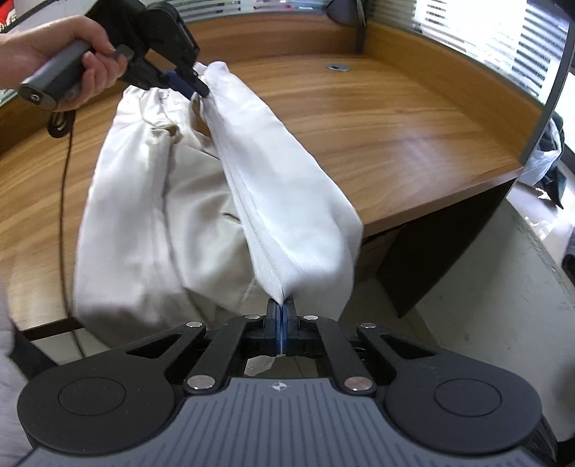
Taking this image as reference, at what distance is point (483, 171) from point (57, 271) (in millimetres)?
566

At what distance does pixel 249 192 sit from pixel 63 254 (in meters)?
0.217

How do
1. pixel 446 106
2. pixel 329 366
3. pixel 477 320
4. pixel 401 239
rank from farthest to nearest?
pixel 401 239 → pixel 477 320 → pixel 446 106 → pixel 329 366

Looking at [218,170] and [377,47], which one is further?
[377,47]

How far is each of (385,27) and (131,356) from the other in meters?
0.813

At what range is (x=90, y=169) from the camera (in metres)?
0.306

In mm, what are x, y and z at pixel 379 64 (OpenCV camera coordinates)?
(281, -490, 576)

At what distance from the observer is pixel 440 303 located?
70.7 cm

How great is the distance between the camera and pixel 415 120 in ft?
1.227

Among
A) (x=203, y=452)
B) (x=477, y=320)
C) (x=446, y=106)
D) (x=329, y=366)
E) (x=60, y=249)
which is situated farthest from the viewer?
(x=477, y=320)

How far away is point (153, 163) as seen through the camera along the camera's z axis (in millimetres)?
286

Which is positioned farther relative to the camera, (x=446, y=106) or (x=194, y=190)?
(x=446, y=106)

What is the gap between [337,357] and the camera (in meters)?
0.067

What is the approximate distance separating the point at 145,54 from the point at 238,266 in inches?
9.34

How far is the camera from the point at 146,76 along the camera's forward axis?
21.9 cm

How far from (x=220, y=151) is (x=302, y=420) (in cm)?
27.4

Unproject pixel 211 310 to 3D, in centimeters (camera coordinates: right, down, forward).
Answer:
(-5.4, 5.6, 20.3)

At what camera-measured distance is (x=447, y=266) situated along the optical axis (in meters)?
0.623

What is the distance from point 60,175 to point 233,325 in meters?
0.421

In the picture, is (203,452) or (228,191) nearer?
(203,452)

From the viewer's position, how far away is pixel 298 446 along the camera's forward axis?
0.040 metres

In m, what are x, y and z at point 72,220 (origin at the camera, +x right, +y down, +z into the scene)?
(-0.248, -0.025, 0.247)

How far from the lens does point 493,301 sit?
0.496 meters
